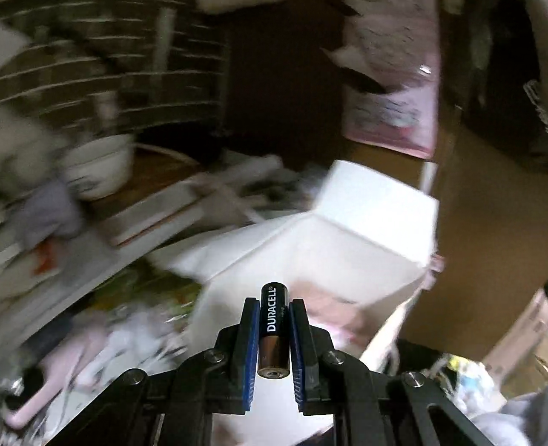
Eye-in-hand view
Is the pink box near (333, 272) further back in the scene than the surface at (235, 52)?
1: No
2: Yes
1
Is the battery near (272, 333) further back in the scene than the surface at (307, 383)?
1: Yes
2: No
1
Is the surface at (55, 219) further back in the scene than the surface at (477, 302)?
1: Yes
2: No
2
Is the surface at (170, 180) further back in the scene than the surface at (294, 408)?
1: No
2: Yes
2
